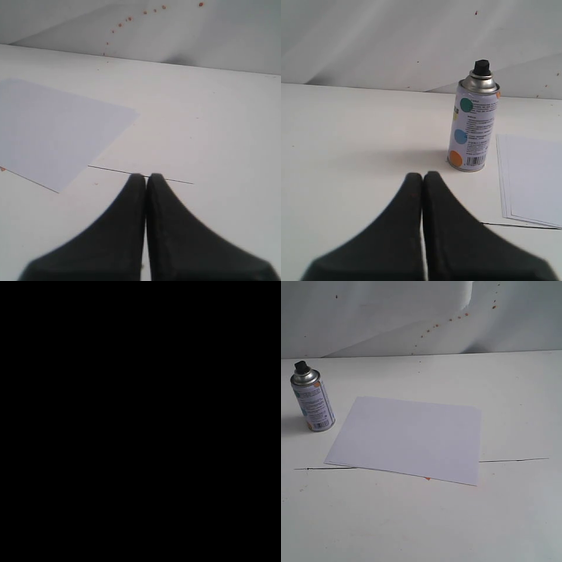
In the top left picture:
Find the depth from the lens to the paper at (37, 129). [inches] It's about 17.8 in away.
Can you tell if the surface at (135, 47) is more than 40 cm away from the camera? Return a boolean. True
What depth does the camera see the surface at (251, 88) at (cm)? 59.4 cm.
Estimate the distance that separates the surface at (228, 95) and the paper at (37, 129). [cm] I'd say 35.8 cm.
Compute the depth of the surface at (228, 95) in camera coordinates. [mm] That's 565 mm.
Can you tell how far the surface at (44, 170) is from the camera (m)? Looks like 0.379 m.
